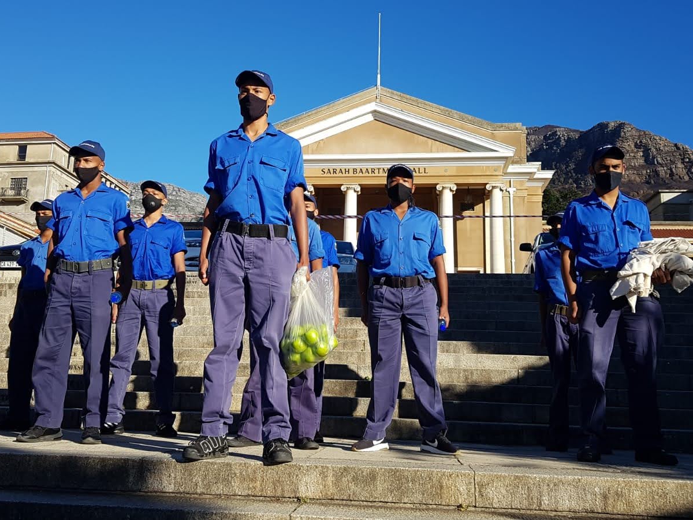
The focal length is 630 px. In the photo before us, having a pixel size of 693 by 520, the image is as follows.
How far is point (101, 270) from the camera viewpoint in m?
4.64

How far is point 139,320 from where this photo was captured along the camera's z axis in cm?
570

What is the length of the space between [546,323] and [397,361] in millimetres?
1952

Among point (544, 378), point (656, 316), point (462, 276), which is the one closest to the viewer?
point (656, 316)

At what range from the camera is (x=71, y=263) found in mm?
4601

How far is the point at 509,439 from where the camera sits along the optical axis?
5.46 metres

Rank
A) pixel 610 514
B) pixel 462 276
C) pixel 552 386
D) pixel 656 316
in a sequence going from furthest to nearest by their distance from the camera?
pixel 462 276
pixel 552 386
pixel 656 316
pixel 610 514

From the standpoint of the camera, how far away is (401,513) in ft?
9.91

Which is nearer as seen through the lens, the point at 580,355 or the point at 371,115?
the point at 580,355

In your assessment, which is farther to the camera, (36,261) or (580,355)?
(36,261)

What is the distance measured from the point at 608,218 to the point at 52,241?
13.5 feet

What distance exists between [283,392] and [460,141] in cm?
2801

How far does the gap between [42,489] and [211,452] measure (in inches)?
36.5

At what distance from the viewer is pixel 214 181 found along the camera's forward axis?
3.83 metres

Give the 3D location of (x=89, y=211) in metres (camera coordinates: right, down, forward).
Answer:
(-1.93, -0.36, 4.71)

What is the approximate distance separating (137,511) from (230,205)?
5.50 feet

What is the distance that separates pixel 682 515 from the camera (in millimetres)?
3064

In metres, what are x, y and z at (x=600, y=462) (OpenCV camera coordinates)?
(1.64, 1.31, 4.16)

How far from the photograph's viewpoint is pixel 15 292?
10733 millimetres

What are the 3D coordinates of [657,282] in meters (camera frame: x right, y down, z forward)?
(2.13, 0.15, 4.41)

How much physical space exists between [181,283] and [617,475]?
3802 millimetres

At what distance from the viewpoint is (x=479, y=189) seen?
104 ft

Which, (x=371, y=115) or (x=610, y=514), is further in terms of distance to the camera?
(x=371, y=115)
